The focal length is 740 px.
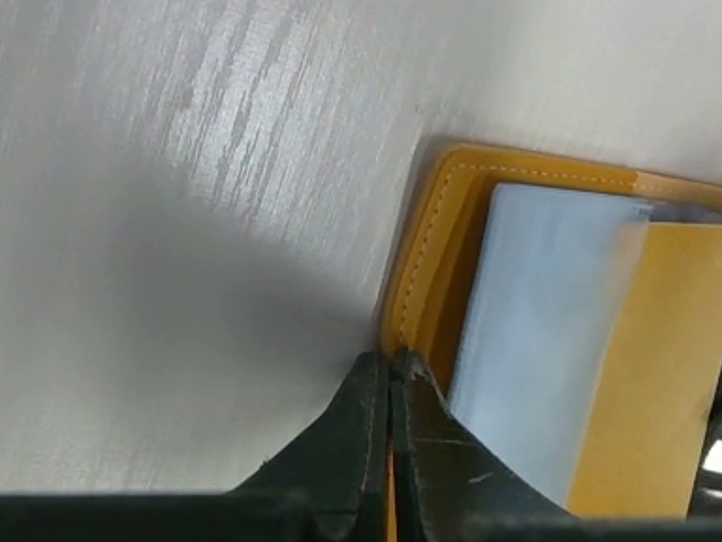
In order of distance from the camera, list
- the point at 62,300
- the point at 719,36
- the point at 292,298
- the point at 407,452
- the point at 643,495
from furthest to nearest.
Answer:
the point at 643,495, the point at 719,36, the point at 292,298, the point at 62,300, the point at 407,452

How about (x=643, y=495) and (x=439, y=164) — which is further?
(x=643, y=495)

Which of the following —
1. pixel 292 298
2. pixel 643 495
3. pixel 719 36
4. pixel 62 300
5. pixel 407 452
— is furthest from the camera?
pixel 643 495

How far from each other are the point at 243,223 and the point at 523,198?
56 millimetres

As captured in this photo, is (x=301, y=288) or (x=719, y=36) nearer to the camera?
(x=301, y=288)

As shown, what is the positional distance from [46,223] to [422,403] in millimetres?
61

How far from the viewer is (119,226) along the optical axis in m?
0.11

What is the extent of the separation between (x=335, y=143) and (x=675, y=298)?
93 mm

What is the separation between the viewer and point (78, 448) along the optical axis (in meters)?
0.12

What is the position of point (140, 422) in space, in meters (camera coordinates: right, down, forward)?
(-0.038, 0.026, 0.127)

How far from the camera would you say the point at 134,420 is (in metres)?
0.13

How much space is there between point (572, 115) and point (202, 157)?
77 mm

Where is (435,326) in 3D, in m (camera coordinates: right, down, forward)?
(0.015, 0.011, 0.148)

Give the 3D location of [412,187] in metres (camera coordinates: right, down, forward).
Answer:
(0.010, -0.015, 0.136)

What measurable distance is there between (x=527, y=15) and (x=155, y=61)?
6.8 cm

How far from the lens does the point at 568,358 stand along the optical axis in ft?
0.54

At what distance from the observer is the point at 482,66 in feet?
0.43

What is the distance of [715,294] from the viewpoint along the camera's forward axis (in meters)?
0.17

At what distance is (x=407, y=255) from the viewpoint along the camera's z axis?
141 mm

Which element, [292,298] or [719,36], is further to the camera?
[719,36]

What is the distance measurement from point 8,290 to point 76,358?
1.6cm

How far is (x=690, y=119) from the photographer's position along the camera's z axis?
0.17 m

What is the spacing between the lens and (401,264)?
142mm
